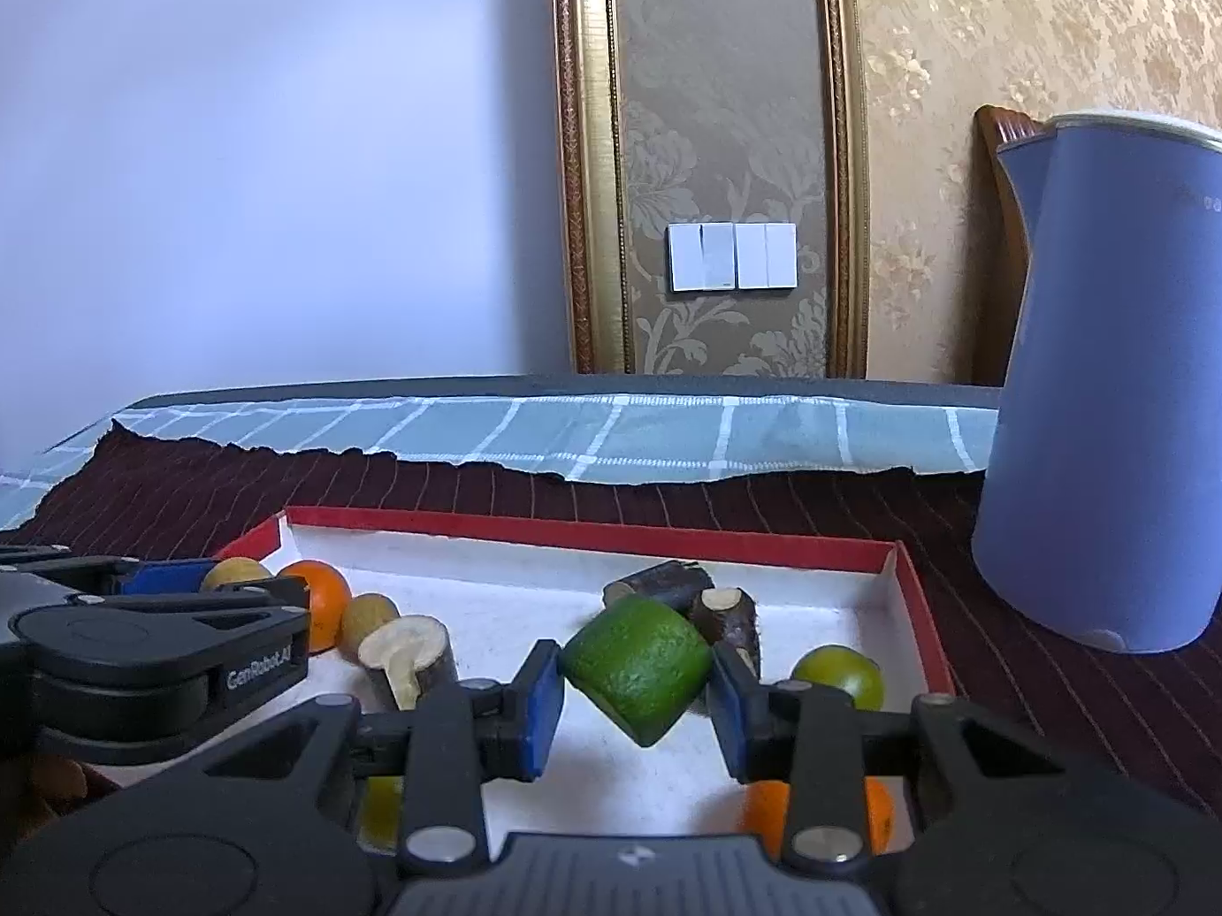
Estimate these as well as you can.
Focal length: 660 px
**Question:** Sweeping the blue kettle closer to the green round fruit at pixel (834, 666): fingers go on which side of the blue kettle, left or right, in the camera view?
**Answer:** right

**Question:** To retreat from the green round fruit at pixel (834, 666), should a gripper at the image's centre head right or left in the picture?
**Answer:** left

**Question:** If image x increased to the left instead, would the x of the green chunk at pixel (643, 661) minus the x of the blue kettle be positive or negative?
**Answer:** positive

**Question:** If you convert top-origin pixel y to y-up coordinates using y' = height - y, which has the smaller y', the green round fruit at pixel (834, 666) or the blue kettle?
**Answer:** the green round fruit

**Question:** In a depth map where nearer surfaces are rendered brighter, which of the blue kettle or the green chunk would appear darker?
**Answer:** the blue kettle

